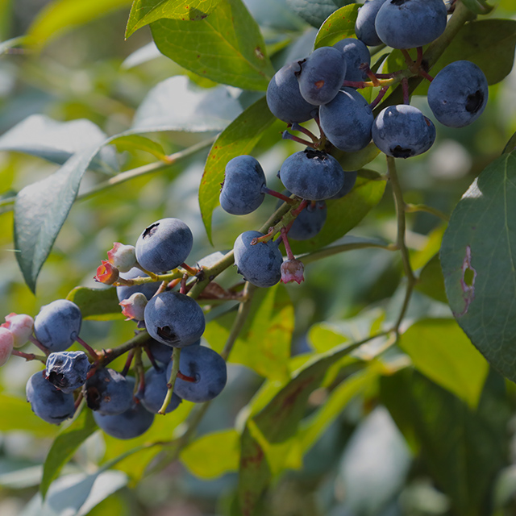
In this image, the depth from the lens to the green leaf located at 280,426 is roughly 232 millimeters.
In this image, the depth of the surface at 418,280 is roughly 227 millimeters.
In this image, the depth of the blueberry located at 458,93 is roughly 164 millimeters.
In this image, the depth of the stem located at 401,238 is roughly 210 millimeters.
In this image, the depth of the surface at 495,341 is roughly 169 millimeters.
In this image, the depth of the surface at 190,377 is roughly 176 millimeters.
